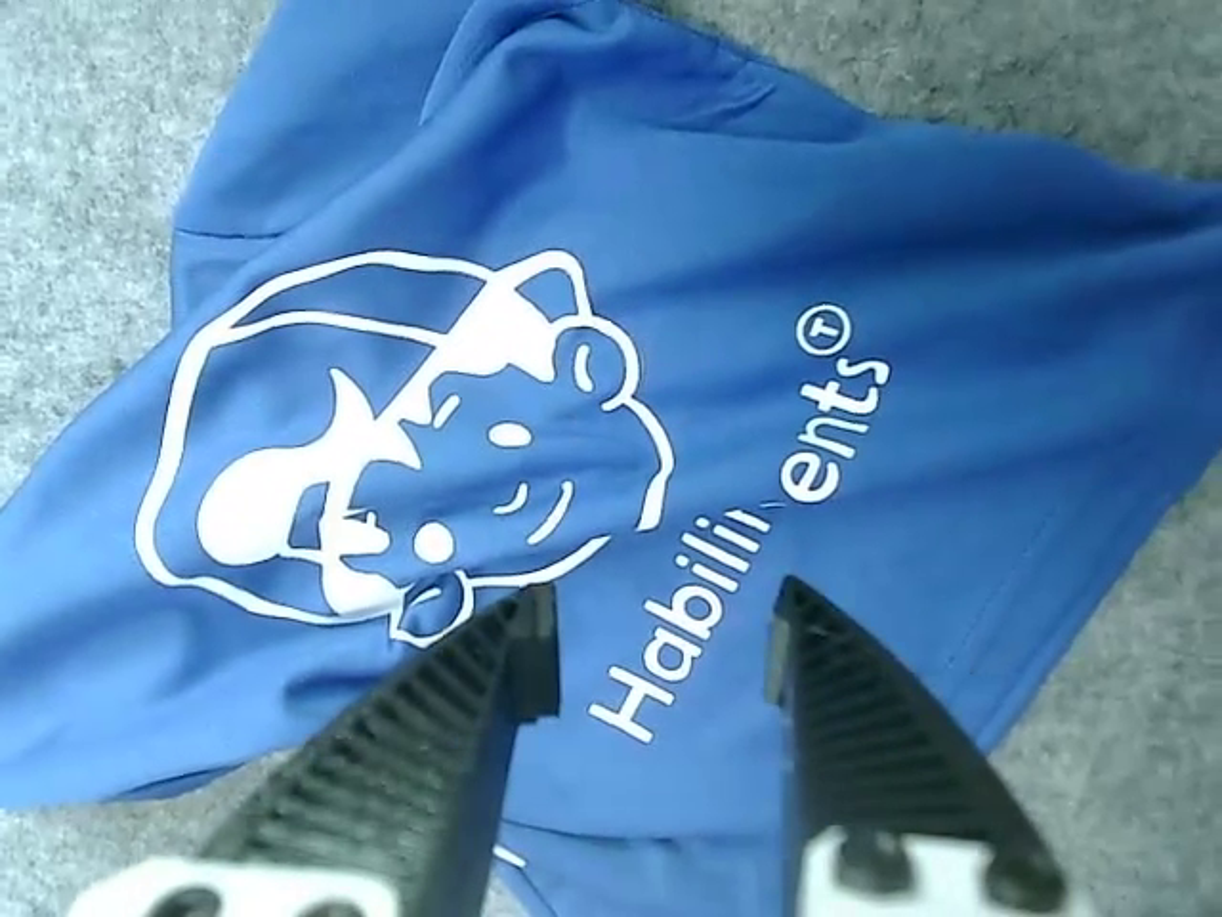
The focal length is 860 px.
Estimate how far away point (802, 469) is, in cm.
20.5
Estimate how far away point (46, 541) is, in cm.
21.5
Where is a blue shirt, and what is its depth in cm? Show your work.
Pixel: (571, 232)
Endpoints: (132, 367), (1119, 571)
Apparent size = √((1119 − 132)² + (571 − 367)²) = 1008 px
True size ≈ 24.8 cm
Depth = focal length × true size ÷ apparent size = 860 × 24.8 ÷ 1008 = 21.2 cm
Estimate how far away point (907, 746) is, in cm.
9.2
